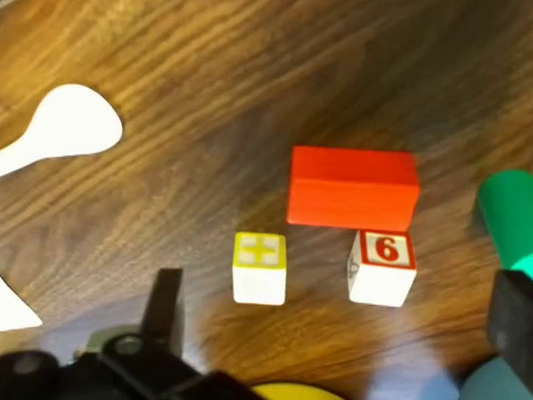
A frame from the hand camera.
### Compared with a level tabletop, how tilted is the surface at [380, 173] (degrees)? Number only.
89

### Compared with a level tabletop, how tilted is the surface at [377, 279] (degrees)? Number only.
5

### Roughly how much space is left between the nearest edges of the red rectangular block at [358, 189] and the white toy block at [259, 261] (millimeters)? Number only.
38

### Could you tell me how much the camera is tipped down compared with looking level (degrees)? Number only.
49

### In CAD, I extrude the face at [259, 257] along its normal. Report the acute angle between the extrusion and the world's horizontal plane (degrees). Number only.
1

